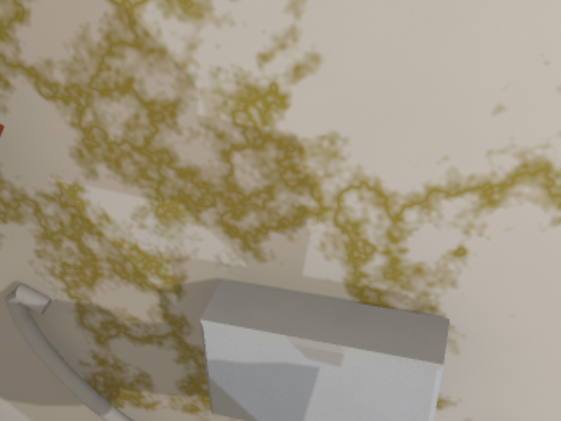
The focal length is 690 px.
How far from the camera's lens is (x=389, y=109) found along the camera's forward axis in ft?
0.534

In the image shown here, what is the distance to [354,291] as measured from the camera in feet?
0.639

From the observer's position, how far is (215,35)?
0.165 metres

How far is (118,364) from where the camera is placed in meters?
0.243

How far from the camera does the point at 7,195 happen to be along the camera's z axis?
8.36 inches

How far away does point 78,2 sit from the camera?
170 mm

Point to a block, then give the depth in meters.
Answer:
(324, 365), 0.185 meters

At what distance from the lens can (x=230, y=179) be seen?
18.6cm

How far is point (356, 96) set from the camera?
0.163m
